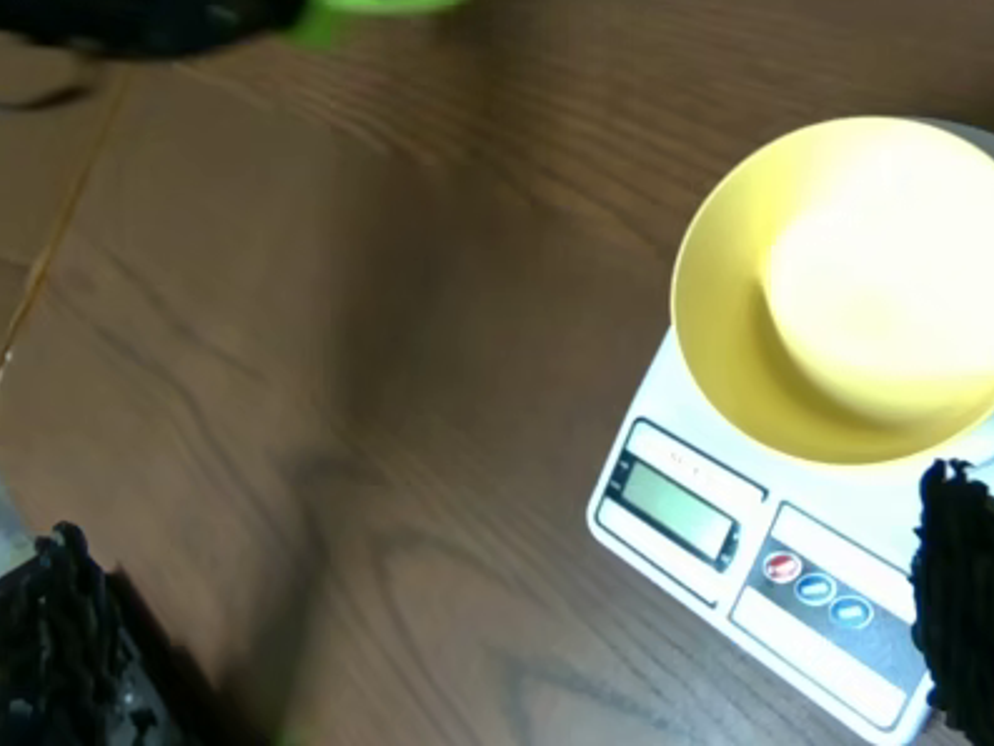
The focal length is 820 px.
The scale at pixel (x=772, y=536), left or right of the fingertips, and how much (cm)? Reply in plain English.
The off-center distance of the scale from the gripper centerline is 11.4 cm to the right.
Does the TCP fall short of the scale after 14 cm along its heading?
Yep.
